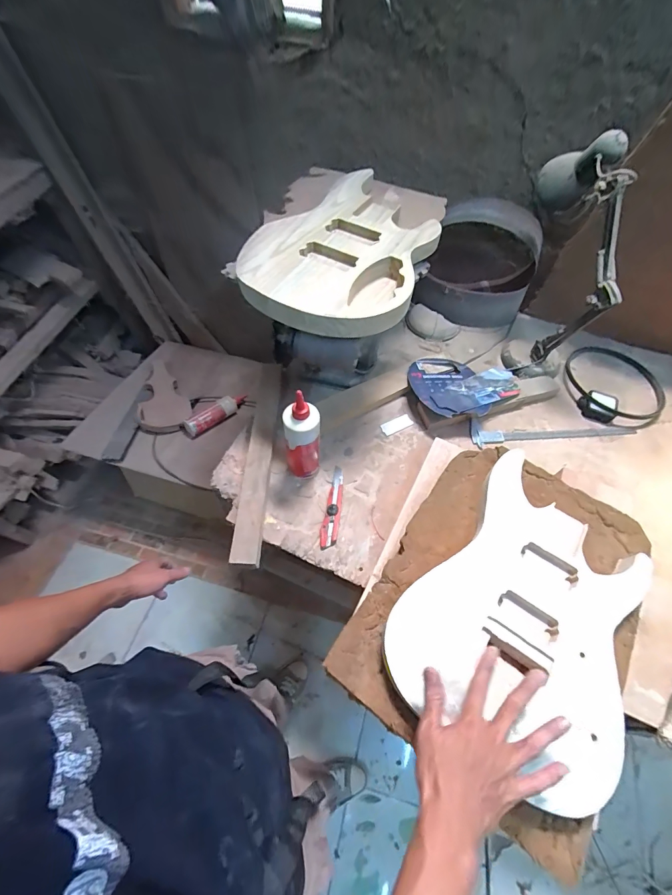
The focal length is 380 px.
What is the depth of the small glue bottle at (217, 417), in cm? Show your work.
Edge pixels: (185, 434), (245, 396)
Actual size across the line of sight ≈ 25.1 cm
Size in pixels = √((245 − 185)² + (434 − 396)²) = 71 px
Depth = focal length × actual size / size in pixels = 380 × 25.1 / 71 = 134.3 cm
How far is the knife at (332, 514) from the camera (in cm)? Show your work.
Edge pixels: (338, 469), (326, 549)
Actual size across the line of sight ≈ 16.6 cm
Size in pixels = √((338 − 326)² + (549 − 469)²) = 81 px
Depth = focal length × actual size / size in pixels = 380 × 16.6 / 81 = 77.9 cm
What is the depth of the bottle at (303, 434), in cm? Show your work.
Edge pixels: (300, 390), (300, 478)
Actual size across the line of sight ≈ 17.0 cm
Size in pixels = 478 − 390 = 88 px
Depth = focal length × actual size / size in pixels = 380 × 17.0 / 88 = 73.4 cm
